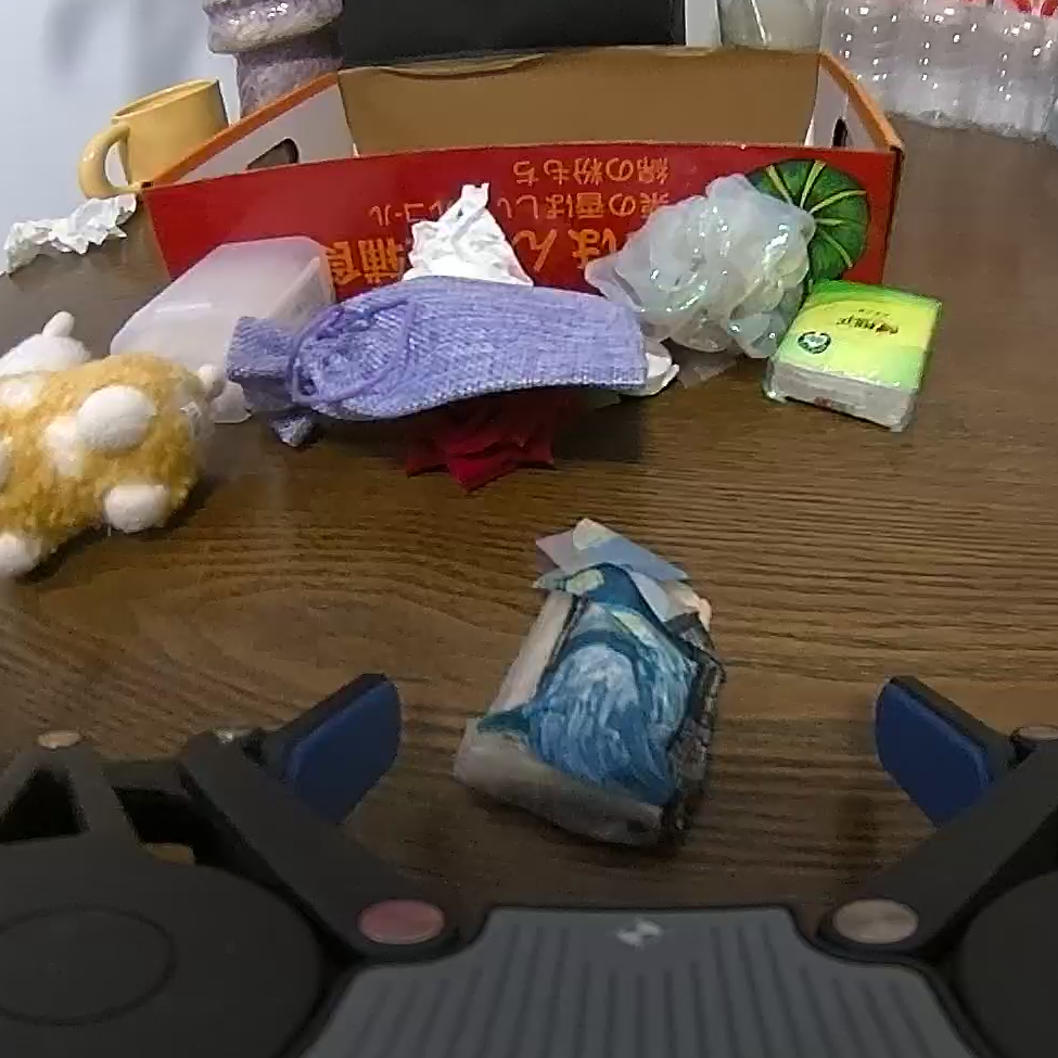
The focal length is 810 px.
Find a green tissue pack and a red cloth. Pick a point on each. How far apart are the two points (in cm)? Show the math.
Green tissue pack: pixel (854, 351), depth ≈ 26.2 cm
Red cloth: pixel (480, 438), depth ≈ 23.2 cm
Difference across the image ≈ 12.2 cm
Depth difference = 26.2 - 23.2 = 3.0 cm
Total distance = √(difference across the image² + depth difference²) = √(12.2² + 3.0²) = 12.6 cm
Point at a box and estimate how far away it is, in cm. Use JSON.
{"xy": [347, 169], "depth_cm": 29.2}
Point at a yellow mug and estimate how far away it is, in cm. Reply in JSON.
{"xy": [154, 129], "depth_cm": 49.0}
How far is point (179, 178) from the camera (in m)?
0.320
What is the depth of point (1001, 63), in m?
0.535
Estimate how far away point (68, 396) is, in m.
0.205
